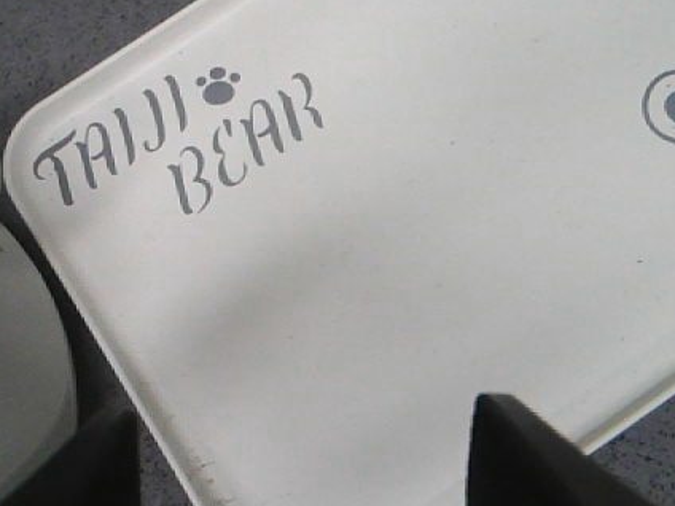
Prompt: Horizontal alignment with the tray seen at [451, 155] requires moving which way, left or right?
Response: right

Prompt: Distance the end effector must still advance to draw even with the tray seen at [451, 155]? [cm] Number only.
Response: 24.8

